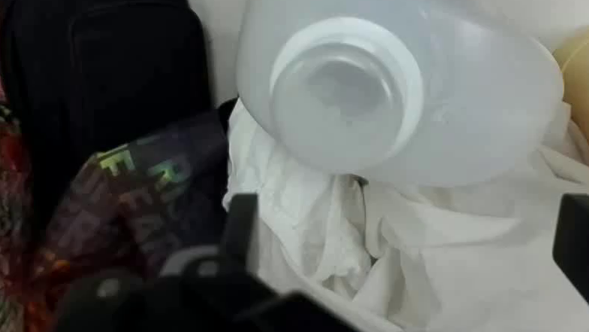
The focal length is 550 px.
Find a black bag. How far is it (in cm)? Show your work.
Location: (103, 59)
Edges: (2, 78), (203, 33)
Size in the image = √((203 - 2)² + (78 - 33)²) = 206 px
Physical size ≈ 16.8 cm
Depth = focal length × physical size / size in the image = 550 × 16.8 / 206 = 44.9 cm
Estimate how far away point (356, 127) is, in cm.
20.4
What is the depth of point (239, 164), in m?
0.40
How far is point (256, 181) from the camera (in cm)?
38.4
